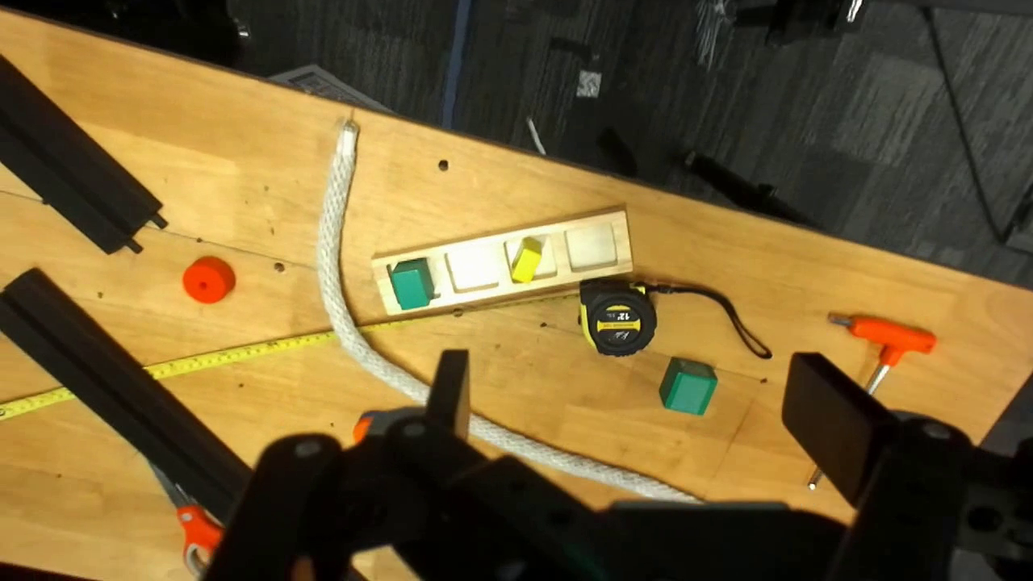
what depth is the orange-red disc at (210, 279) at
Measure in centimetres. 50.2 centimetres.
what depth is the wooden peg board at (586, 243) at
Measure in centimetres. 49.0 centimetres.
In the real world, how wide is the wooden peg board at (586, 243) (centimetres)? 5.4 centimetres.
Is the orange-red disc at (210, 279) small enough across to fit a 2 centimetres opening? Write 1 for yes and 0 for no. 0
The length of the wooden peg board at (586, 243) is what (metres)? 0.214 metres.
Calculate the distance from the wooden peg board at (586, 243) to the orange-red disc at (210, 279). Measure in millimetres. 319 millimetres.
